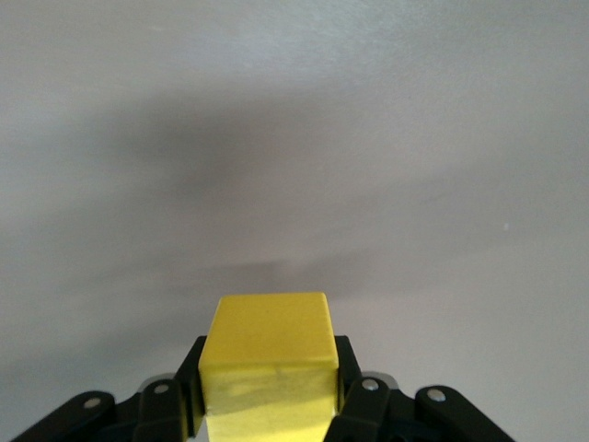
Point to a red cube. Red cube not visible.
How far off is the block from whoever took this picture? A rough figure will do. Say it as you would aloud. One hundred twenty-six millimetres.
